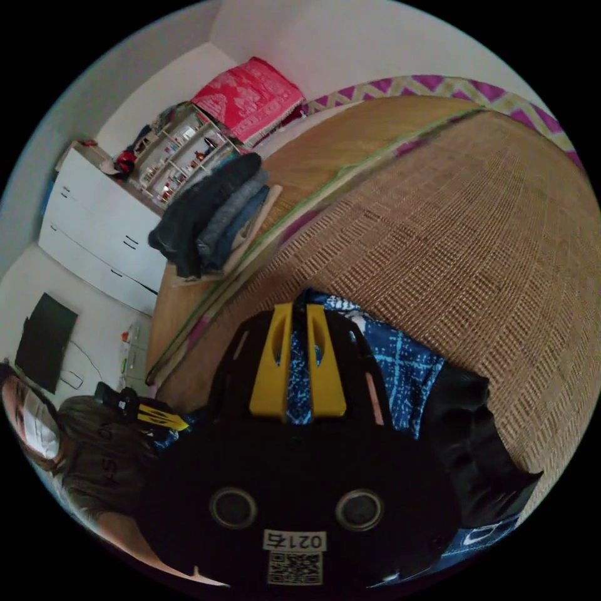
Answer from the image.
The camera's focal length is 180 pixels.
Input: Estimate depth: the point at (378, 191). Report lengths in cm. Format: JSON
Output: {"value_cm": 22.8}
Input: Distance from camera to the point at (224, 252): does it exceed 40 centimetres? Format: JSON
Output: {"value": false}
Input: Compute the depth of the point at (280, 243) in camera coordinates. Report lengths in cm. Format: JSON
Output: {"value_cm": 29.0}
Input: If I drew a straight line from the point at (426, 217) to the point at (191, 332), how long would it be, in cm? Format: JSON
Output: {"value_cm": 45.7}
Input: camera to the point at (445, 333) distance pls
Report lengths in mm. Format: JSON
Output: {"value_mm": 120}
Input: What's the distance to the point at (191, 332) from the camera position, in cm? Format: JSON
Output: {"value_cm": 33.9}
